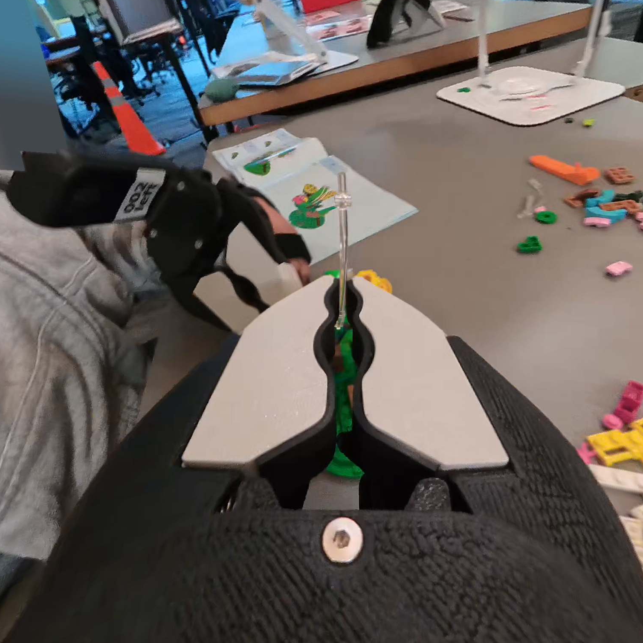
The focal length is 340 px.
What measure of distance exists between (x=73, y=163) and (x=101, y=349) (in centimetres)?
14.8

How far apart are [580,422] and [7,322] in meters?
0.32

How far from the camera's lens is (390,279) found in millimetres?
280

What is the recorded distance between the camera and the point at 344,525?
0.177 feet

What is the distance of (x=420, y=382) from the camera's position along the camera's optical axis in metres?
0.08

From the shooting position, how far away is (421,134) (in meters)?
0.45

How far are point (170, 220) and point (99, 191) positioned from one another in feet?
0.18

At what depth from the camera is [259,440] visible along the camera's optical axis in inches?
2.79

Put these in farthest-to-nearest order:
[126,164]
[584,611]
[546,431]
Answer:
[126,164], [546,431], [584,611]

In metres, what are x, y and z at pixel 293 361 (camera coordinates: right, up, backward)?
(-0.007, -0.010, -0.089)

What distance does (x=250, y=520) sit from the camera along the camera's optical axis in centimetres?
5.5

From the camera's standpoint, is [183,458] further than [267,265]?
No

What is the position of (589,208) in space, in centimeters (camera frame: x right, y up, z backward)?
(22.5, 9.5, -26.7)

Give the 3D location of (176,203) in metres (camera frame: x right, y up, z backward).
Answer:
(-0.098, 0.081, -0.238)

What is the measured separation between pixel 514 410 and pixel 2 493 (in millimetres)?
234

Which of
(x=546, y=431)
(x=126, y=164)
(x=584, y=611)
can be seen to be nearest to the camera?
(x=584, y=611)

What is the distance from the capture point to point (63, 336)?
245 millimetres

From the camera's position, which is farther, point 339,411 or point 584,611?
point 339,411

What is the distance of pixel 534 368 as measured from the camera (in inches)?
7.85

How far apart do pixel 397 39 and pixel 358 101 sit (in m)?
0.24

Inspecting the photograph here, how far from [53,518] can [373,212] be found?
1.086 feet

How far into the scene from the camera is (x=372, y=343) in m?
0.09

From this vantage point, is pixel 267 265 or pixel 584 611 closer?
pixel 584 611
